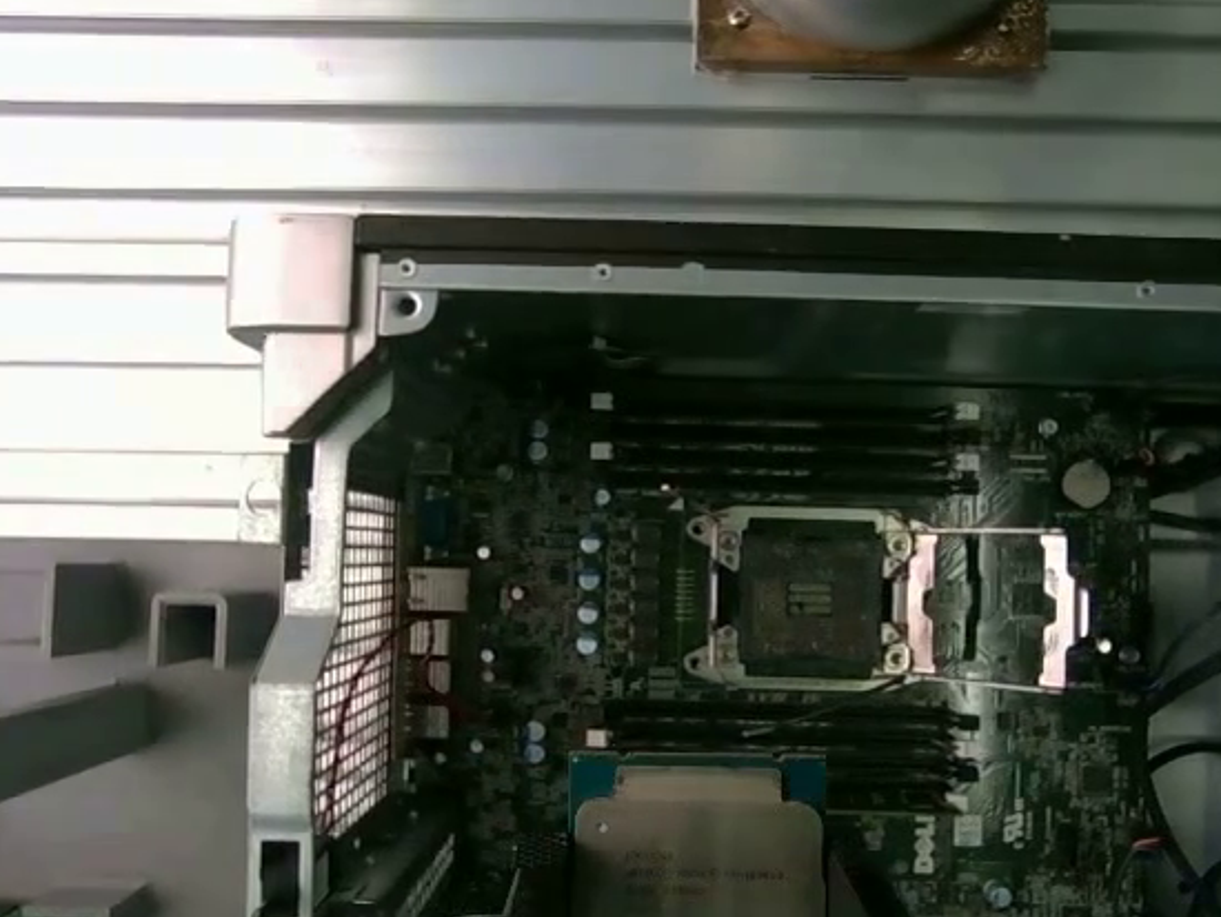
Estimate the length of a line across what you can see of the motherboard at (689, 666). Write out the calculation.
Physical size ≈ 29.9 cm
Opposite edges: (409, 655), (1135, 684)
Size in pixels = √((1135 − 409)² + (684 − 655)²) = 727 px
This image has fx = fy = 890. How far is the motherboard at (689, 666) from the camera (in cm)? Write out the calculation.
Distance = focal length × physical size ÷ size in pixels = 890 × 29.9 ÷ 727 = 36.6 cm
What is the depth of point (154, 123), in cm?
39.8
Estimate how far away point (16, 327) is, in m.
0.394
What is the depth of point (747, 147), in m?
0.396
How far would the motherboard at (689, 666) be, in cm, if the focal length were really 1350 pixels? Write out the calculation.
Distance = focal length × physical size ÷ size in pixels = 1350 × 29.9 ÷ 727 = 55.5 cm
